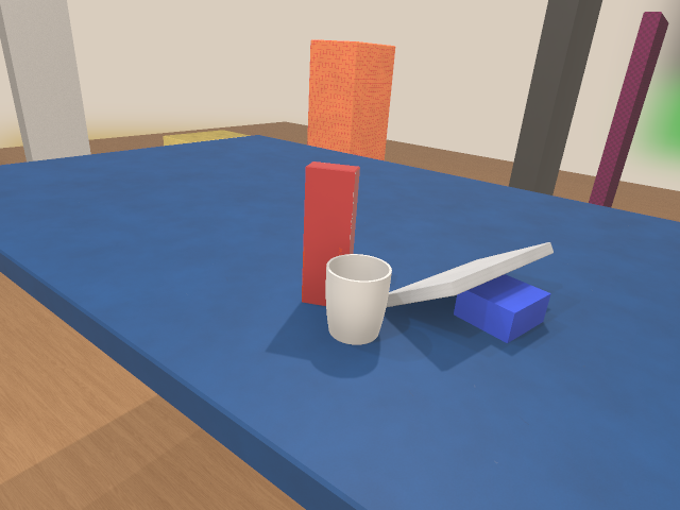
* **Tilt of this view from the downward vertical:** 67°
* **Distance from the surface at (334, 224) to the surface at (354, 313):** 7 cm
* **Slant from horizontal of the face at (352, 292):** 89°
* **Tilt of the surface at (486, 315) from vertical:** 0°
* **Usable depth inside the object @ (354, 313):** 5 cm
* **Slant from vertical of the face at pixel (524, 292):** 90°
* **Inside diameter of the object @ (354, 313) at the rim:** 4 cm
